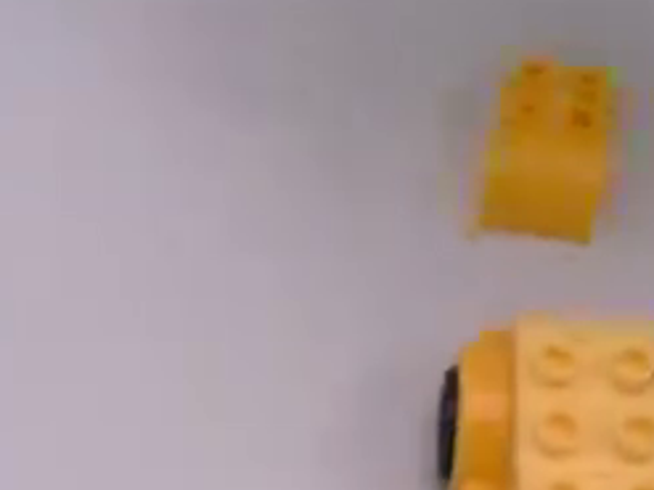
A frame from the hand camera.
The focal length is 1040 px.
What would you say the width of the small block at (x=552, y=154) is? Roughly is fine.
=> Just about 3cm.
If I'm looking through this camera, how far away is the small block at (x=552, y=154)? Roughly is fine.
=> Roughly 28cm.
